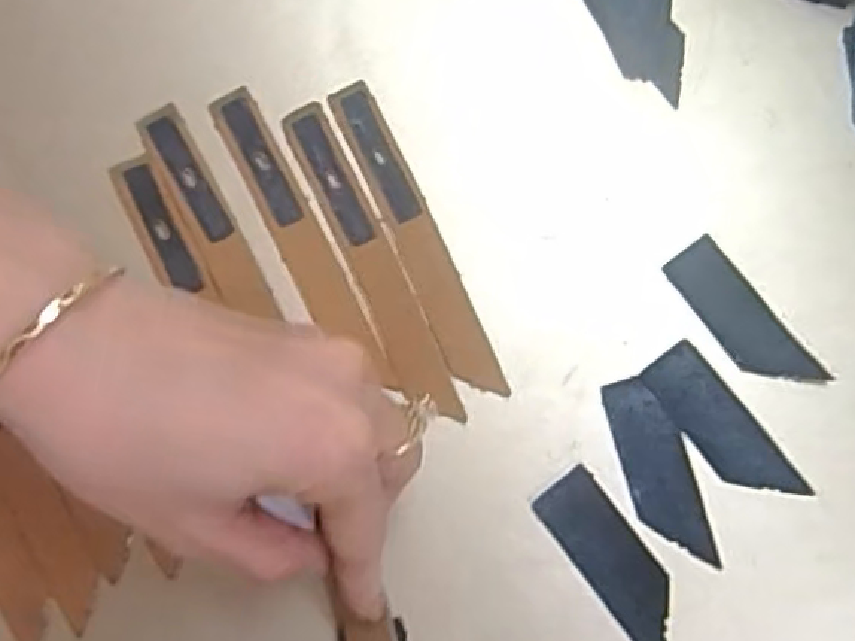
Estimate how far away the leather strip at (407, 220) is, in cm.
33.5
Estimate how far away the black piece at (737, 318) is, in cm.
32.9
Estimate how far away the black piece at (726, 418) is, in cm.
31.8
